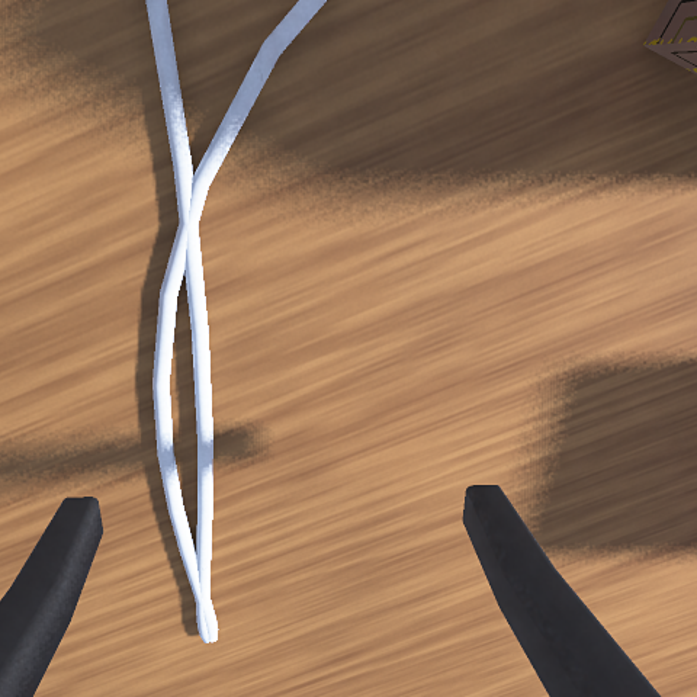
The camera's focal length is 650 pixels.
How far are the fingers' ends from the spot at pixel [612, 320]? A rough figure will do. ~88 mm.
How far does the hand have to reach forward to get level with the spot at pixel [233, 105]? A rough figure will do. ~27 mm.
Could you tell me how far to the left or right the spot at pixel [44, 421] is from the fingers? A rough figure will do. 54 mm to the left.
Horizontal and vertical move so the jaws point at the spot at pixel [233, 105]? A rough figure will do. 9 mm to the left / 73 mm up.
